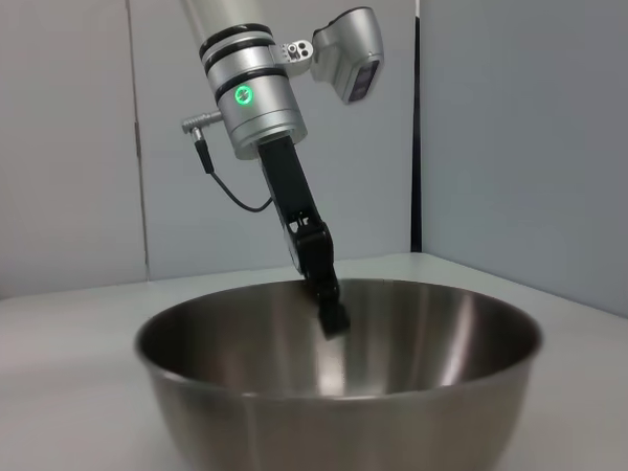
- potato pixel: Not found.
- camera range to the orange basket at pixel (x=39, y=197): Not in this picture.
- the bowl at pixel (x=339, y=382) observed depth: 0.410 metres.
